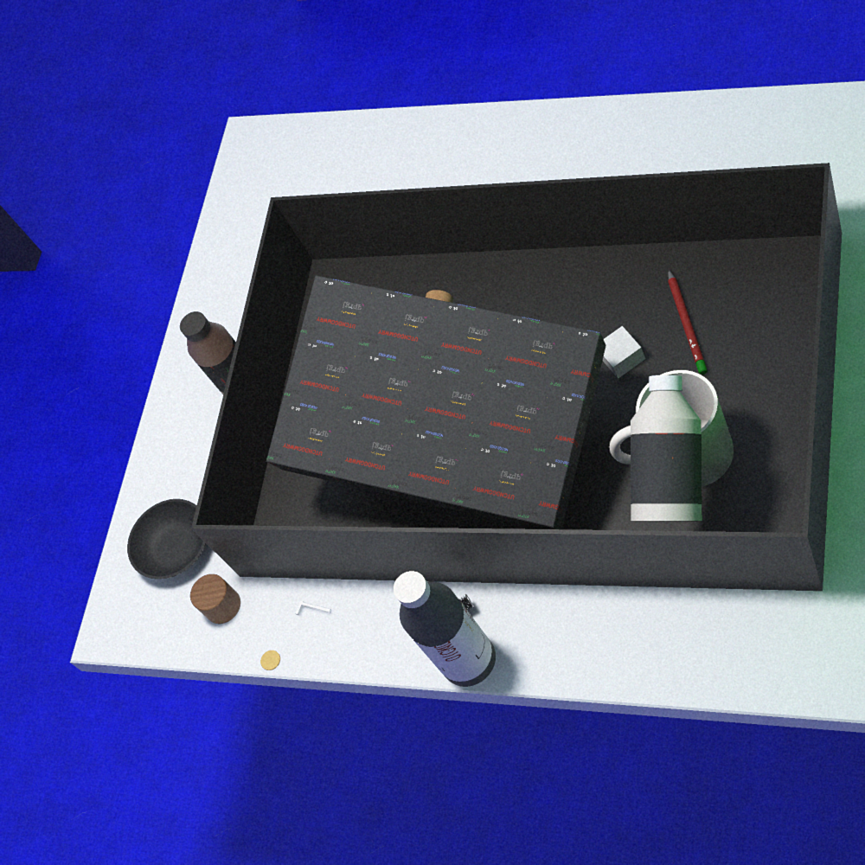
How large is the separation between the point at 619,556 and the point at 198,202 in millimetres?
1521

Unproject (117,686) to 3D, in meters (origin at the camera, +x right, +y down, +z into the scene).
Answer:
(-0.464, 0.373, 2.437)

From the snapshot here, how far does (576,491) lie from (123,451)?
1169 millimetres

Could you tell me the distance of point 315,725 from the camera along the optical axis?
230.7 cm

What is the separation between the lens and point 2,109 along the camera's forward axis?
311.9 cm

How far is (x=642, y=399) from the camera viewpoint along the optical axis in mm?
1578

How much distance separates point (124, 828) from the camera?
2322mm

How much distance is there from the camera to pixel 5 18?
3243 mm

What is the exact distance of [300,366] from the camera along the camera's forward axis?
1.65 meters

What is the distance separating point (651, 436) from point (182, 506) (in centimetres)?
55.8

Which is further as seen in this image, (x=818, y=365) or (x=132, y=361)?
(x=132, y=361)

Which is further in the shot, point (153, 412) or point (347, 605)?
point (153, 412)

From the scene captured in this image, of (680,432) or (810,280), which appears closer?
(680,432)

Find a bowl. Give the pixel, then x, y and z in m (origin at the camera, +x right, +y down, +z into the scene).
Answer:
(164,540), at (-0.289, 0.116, 1.787)

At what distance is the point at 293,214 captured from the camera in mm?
1834

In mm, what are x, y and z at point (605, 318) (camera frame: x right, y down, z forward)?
(182, -120, 1749)

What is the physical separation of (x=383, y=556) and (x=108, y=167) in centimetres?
155.1

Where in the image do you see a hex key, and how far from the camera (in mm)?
[311, 606], 1691 mm

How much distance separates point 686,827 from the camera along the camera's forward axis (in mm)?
2080
